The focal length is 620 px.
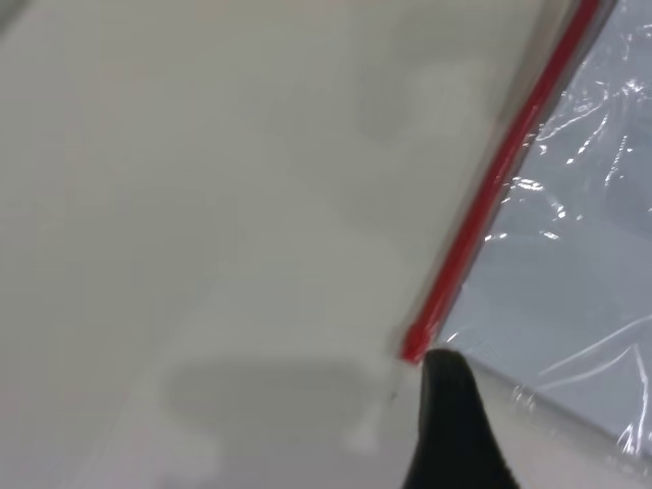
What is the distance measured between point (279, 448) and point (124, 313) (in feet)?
0.32

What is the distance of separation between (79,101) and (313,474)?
223 millimetres

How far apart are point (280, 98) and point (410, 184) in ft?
0.28

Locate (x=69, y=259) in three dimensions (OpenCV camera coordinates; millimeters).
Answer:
(-128, 4, 307)

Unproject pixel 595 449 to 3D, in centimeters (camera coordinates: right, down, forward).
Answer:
(12.7, 9.6, 30.6)

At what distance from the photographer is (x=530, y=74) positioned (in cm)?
35.5

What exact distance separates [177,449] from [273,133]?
0.539ft

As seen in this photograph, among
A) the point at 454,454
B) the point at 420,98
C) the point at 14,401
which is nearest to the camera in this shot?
the point at 454,454

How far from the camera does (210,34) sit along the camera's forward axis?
344 mm

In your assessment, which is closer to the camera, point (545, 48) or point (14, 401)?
point (14, 401)

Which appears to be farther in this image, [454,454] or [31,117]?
[31,117]

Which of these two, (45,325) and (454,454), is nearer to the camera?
(454,454)

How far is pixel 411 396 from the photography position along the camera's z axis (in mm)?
306

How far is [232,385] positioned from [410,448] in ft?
0.30

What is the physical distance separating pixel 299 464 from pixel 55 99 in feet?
0.73

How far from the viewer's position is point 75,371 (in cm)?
29.6

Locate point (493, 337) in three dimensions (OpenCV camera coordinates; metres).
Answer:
(0.080, 0.043, 0.311)

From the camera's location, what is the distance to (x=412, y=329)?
1.019 feet

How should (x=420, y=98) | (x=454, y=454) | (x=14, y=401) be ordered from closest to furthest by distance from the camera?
1. (x=454, y=454)
2. (x=14, y=401)
3. (x=420, y=98)

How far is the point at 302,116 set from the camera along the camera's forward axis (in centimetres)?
33.4

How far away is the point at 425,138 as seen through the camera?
33.9 cm

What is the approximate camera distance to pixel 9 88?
326 mm

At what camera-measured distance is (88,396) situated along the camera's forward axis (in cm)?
29.4
